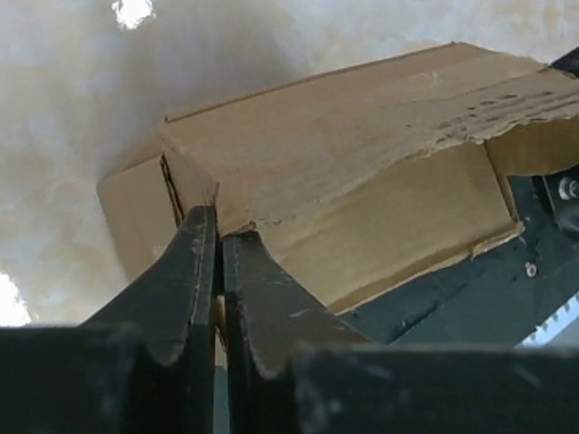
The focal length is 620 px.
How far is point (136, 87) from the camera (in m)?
0.26
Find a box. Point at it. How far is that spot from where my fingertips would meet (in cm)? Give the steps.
Where the fingertips would meet: pixel (220, 223), depth ≈ 14.9 cm
Box: pixel (369, 173), depth ≈ 12.8 cm
Ahead = object depth - fingertip depth = 12.8 - 14.9 = -2.1 cm
Right of the fingertips ≈ 3.1 cm
Down from the fingertips ≈ -1.3 cm
Total distance = √(ahead² + right² + down²) = √((-2.1)² + 3.1² + (-1.3)²) = 4.0 cm
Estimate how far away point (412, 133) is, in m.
0.14
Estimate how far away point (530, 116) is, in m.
0.15
